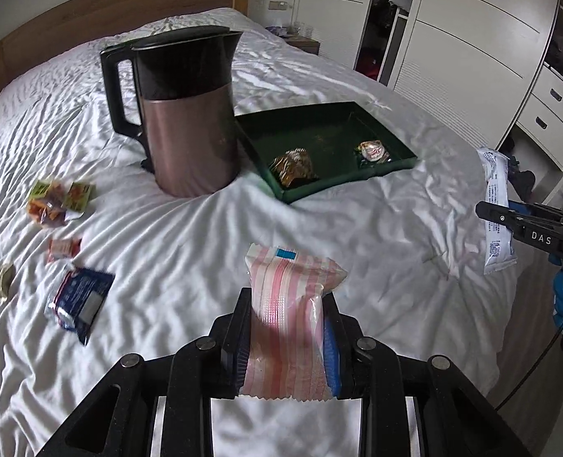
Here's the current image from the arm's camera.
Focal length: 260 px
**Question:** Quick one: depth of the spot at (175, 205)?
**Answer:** 33.5 cm.

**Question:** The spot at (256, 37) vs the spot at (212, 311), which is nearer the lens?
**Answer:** The spot at (212, 311).

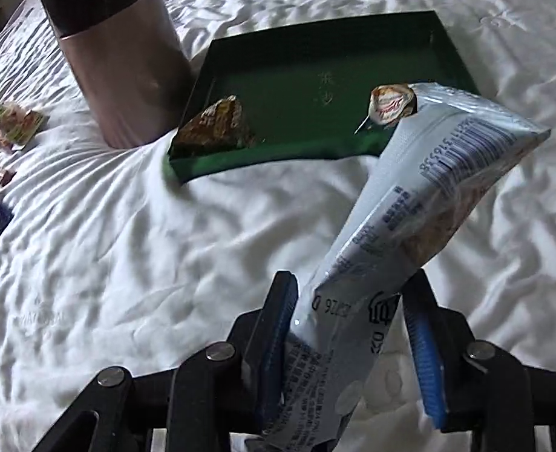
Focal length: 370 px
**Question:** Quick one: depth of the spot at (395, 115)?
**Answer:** 31.1 cm.

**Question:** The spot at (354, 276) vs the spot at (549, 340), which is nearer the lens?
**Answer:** The spot at (354, 276).

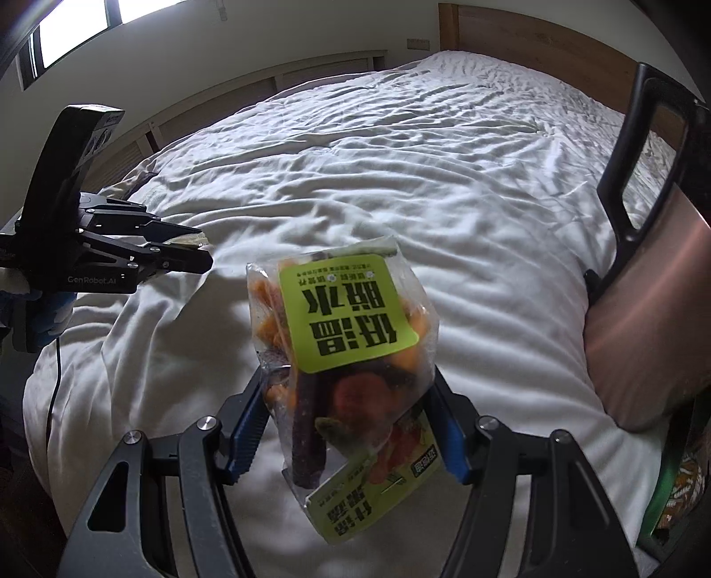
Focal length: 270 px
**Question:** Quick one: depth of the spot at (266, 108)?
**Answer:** 53.9 cm.

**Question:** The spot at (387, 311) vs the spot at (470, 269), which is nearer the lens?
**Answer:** The spot at (387, 311).

